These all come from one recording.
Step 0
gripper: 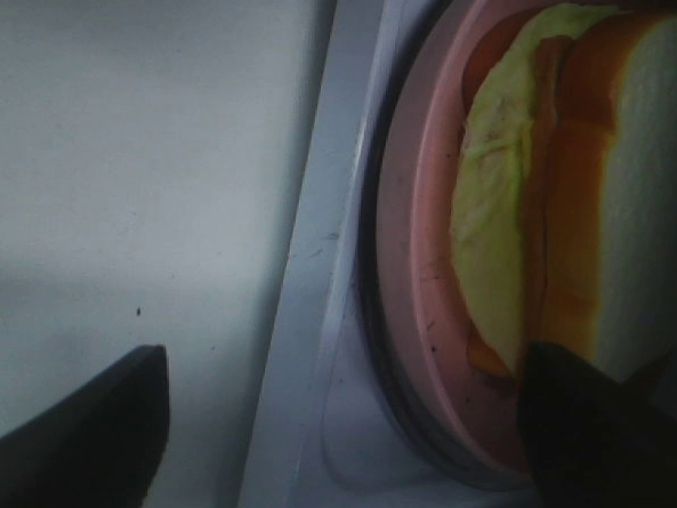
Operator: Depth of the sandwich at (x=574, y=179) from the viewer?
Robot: About 18.8 centimeters.
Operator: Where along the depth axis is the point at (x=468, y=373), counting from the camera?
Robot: It's 21.9 centimeters away.
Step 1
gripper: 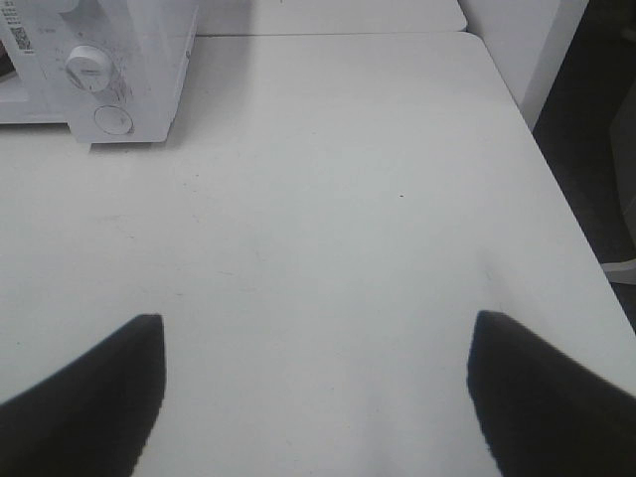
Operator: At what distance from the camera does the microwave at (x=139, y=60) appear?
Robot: Approximately 44.7 centimeters.
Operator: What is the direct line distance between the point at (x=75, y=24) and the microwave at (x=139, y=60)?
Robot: I get 5.6 centimeters.
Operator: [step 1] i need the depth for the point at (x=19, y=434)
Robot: The point at (x=19, y=434) sits about 6.9 centimeters away.
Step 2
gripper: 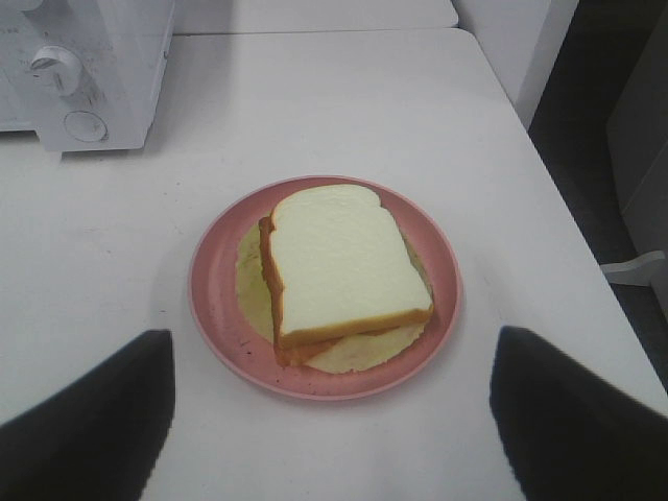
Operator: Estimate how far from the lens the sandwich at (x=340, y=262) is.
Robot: I'd say 37.6 centimeters.
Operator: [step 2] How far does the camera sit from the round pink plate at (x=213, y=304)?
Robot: I'd say 39.7 centimeters.
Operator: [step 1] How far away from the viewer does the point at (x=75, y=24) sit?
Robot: Close to 41.9 centimeters.
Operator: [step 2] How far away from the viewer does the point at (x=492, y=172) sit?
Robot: That's 51.8 centimeters.
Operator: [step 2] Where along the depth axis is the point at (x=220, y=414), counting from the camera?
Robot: 35.5 centimeters from the camera.
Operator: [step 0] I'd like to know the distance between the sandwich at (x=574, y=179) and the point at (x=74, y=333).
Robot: The distance is about 17.2 centimeters.
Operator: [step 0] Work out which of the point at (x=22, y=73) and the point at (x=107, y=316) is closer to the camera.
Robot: I'd say the point at (x=22, y=73).
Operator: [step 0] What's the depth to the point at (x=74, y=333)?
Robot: The camera is 19.0 centimeters from the point at (x=74, y=333).
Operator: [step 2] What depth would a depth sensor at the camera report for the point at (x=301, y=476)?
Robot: It's roughly 32.9 centimeters from the lens.
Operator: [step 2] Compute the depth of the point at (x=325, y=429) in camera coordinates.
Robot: Roughly 34.8 centimeters from the viewpoint.
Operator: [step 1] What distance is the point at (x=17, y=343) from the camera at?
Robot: It's about 38.9 centimeters away.
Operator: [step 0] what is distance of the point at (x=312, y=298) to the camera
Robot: It's about 19.6 centimeters away.
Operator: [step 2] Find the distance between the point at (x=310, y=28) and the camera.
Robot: Around 69.4 centimeters.
